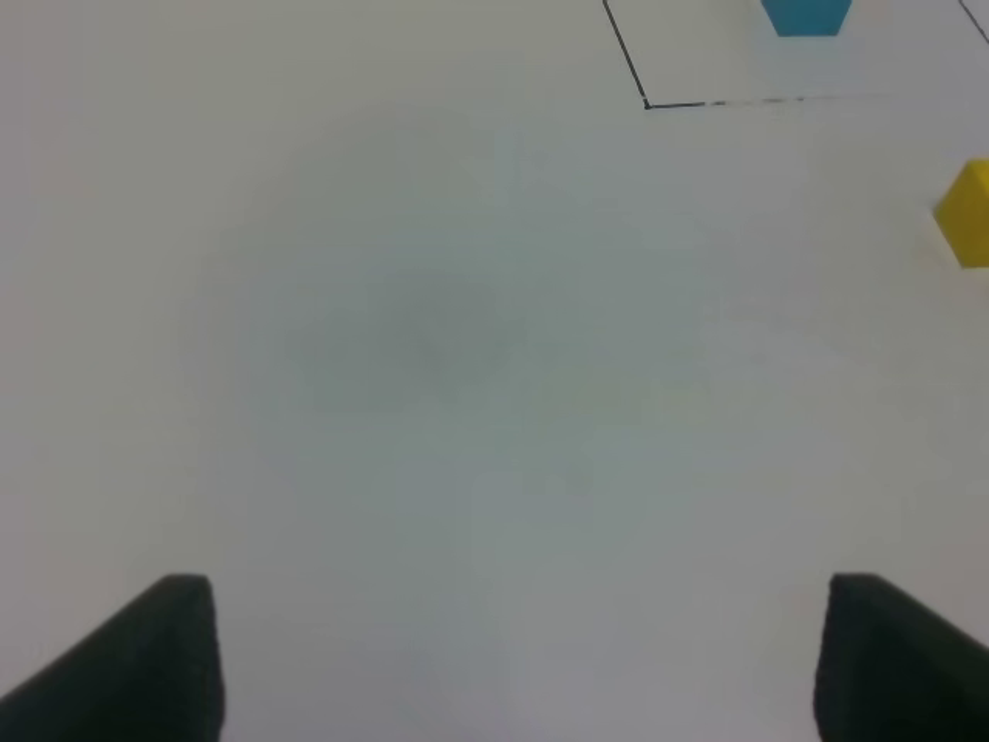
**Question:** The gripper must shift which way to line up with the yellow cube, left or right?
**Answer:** Right.

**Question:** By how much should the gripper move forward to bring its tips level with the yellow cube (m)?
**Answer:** 0.358 m.

